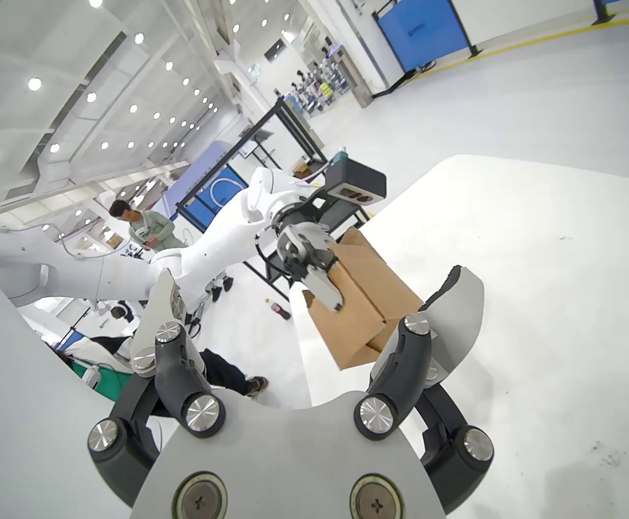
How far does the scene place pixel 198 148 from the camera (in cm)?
521.3

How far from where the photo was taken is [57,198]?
4.284 meters

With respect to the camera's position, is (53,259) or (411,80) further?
(411,80)

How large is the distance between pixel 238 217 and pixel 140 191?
5.884 metres

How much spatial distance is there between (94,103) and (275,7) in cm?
402.4

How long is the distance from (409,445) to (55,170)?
6.186 metres

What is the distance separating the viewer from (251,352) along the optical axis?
1.833m

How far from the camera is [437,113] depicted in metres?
2.364

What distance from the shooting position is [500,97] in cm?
175.6

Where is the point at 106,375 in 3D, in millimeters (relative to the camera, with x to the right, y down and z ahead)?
(-835, 519, 1042)

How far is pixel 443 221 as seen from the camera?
47.2cm

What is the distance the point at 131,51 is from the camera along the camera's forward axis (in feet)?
11.762

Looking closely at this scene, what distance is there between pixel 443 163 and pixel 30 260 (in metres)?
0.885

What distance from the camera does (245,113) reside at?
17.196 ft

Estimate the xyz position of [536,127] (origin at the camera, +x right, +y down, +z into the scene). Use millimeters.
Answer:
(1562, -848, 1331)

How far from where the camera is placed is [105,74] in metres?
3.545

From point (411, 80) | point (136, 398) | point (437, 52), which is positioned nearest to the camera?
point (136, 398)

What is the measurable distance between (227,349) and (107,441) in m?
2.293

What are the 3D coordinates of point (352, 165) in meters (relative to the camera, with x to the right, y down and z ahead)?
(0.058, -0.096, 0.240)

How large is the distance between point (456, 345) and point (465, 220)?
457 mm

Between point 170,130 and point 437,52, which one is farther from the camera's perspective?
point 170,130

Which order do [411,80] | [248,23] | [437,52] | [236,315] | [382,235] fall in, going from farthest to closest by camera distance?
1. [248,23]
2. [411,80]
3. [437,52]
4. [236,315]
5. [382,235]

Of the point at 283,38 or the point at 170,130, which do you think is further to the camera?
the point at 170,130
